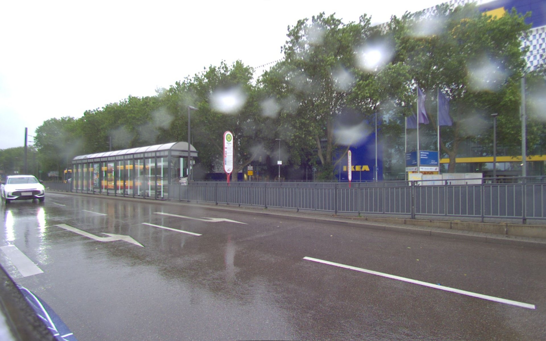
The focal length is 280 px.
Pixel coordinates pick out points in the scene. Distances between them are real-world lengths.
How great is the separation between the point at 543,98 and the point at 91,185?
147ft

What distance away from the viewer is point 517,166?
43866 mm

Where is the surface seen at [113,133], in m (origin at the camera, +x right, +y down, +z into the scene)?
(-32.65, -7.45, 59.52)

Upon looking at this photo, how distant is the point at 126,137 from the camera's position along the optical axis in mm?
57368

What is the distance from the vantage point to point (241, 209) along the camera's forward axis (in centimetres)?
1057

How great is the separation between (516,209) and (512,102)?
26616 millimetres

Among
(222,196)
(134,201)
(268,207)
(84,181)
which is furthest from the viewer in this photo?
(84,181)

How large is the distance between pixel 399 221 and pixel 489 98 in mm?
28050

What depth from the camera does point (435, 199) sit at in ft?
22.5

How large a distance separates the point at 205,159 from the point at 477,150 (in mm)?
45501

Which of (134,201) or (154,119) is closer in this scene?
(134,201)

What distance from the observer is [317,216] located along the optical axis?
28.1 ft

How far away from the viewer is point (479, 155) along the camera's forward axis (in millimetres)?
46150

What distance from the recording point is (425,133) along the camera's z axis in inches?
1461

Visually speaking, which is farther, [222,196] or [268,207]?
[222,196]

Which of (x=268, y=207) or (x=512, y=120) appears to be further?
(x=512, y=120)

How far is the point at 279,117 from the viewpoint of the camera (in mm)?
35029

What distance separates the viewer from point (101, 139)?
199ft

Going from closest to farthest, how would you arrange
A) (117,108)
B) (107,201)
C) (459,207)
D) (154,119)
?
(459,207), (107,201), (154,119), (117,108)

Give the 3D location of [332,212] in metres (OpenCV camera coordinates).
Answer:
(1.96, 1.29, 8.74)

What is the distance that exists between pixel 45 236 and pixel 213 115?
32529 mm

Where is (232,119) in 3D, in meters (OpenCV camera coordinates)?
(-5.00, -6.76, 39.38)

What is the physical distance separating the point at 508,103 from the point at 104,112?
69541 millimetres
